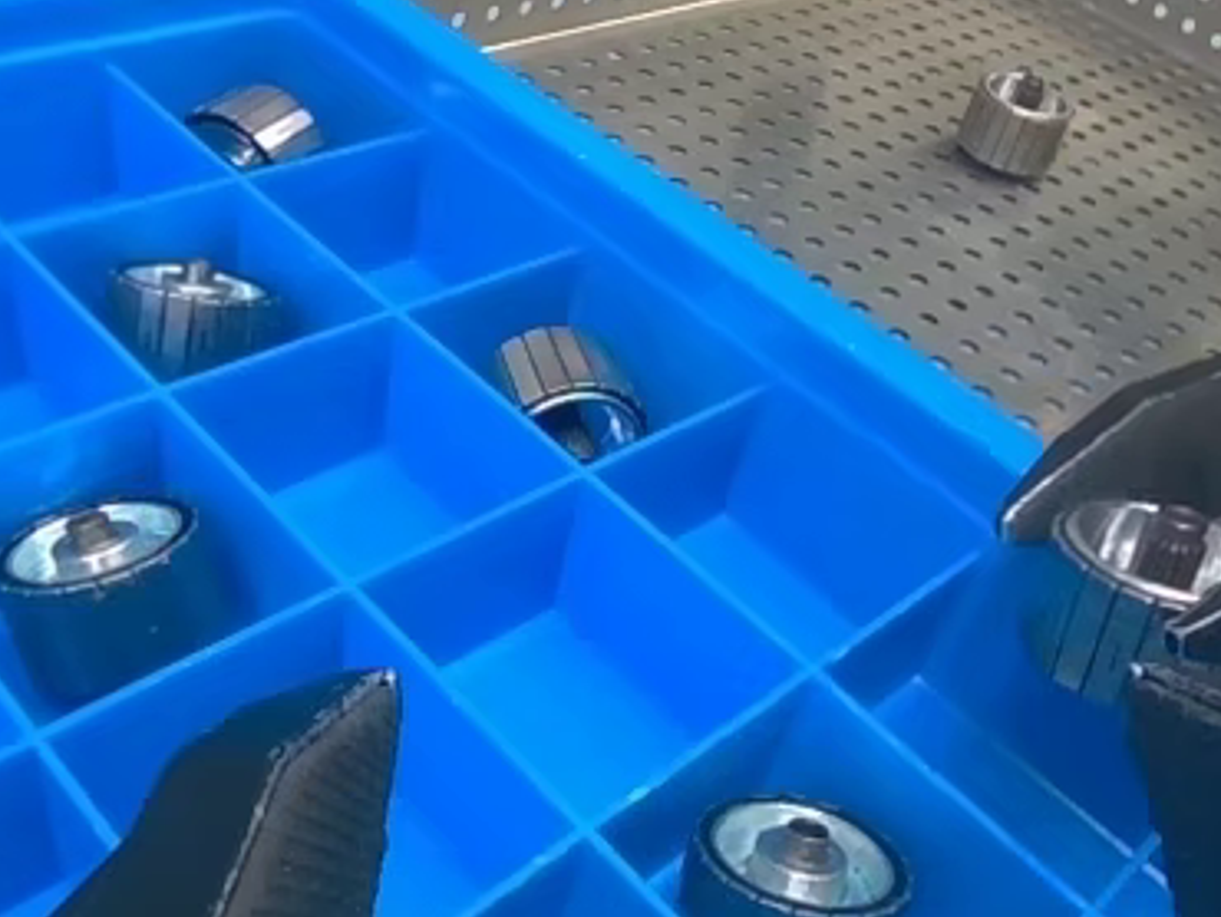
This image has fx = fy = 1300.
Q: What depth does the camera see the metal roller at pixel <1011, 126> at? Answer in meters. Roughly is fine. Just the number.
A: 0.43
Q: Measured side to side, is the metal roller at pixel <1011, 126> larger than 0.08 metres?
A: nope
